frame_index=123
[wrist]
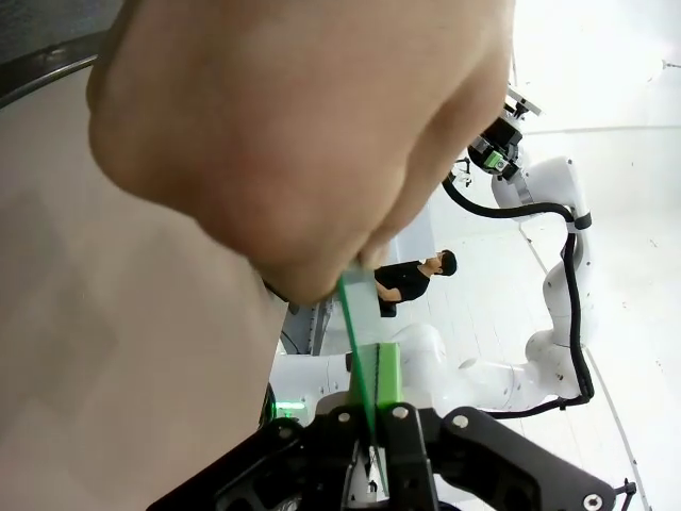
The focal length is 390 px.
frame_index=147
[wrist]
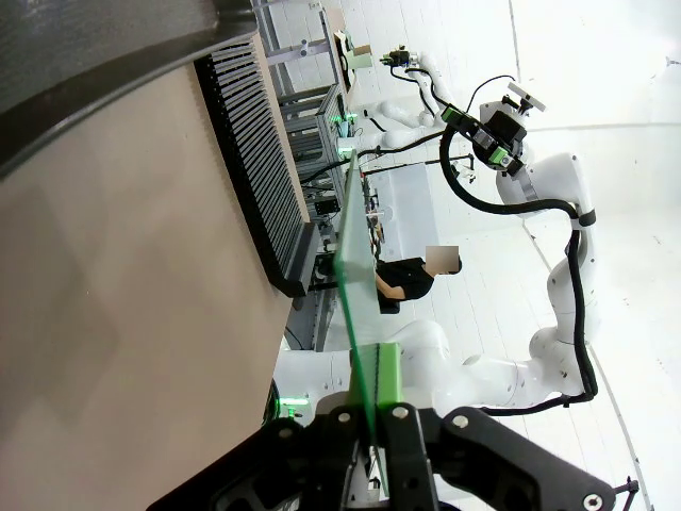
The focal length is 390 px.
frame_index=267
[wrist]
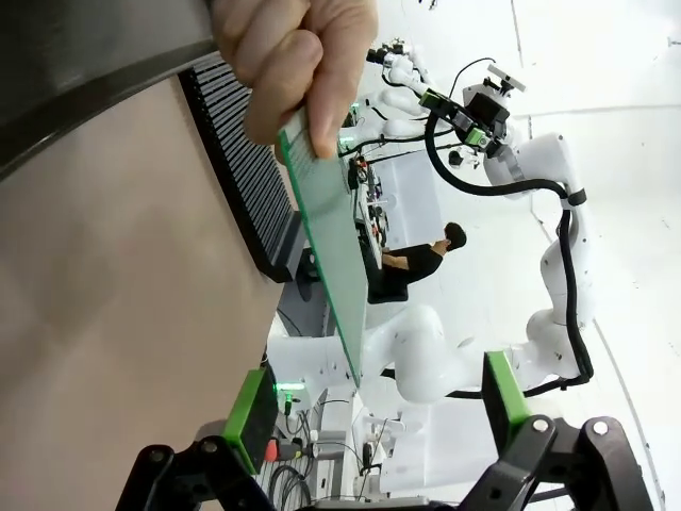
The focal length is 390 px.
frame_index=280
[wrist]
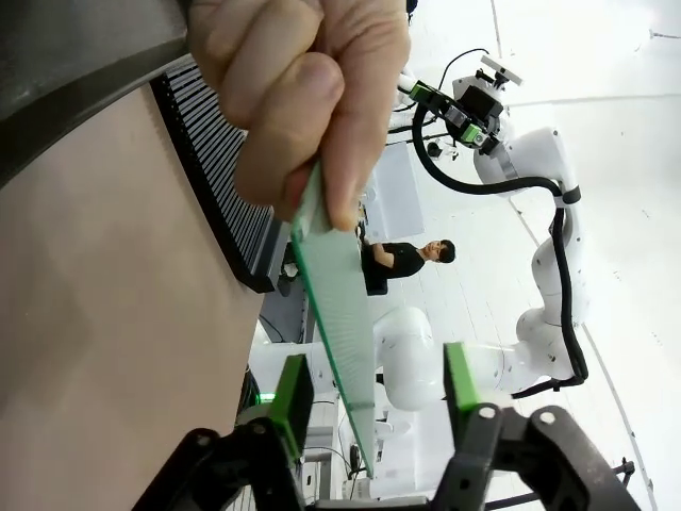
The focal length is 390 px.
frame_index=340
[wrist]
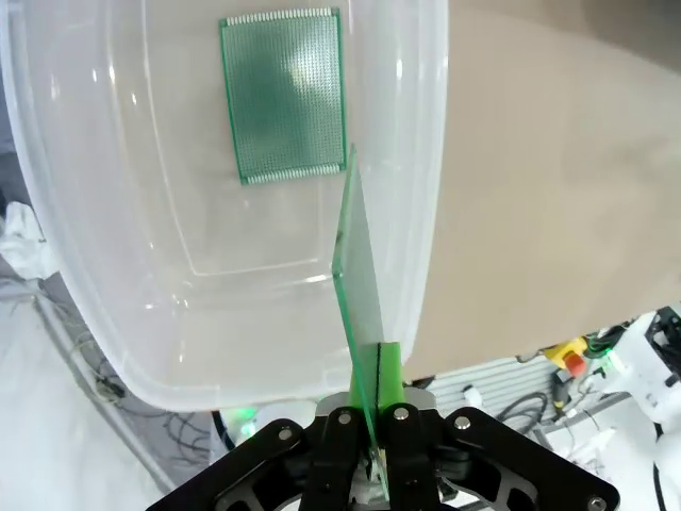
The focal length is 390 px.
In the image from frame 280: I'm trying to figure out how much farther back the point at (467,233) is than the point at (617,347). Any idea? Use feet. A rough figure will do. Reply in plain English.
Relative to the point at (617,347), the point at (467,233) is further back by 5 feet.
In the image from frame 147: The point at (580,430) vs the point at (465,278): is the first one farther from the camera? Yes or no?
No.
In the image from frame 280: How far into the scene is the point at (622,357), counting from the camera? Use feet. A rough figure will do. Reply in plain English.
From where the picture was taken, the point at (622,357) is about 9 feet away.
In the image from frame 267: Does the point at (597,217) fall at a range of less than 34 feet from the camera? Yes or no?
Yes.
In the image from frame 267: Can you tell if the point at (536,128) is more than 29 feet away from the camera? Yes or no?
No.
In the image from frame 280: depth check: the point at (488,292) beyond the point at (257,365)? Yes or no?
Yes.
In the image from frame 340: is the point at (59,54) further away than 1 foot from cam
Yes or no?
No.
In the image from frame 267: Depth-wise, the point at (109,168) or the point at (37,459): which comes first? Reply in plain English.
Looking at the point at (109,168) and the point at (37,459), the camera sits closer to the point at (37,459).
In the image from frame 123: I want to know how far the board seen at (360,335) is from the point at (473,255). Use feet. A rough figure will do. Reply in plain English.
The segment joining the board seen at (360,335) and the point at (473,255) has a length of 15 feet.
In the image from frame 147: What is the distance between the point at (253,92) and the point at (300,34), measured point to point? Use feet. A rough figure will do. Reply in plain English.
The vector from the point at (253,92) to the point at (300,34) has a length of 11 feet.
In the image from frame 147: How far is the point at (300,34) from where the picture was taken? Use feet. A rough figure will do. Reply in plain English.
The depth at the point at (300,34) is 10 feet.
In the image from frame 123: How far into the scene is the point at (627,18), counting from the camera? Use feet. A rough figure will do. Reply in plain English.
From the lens, the point at (627,18) is about 9 feet away.
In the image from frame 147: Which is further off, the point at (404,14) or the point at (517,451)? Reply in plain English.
As for the point at (404,14) and the point at (517,451), the farther away is the point at (404,14).
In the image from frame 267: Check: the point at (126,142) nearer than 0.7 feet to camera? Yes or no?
No.
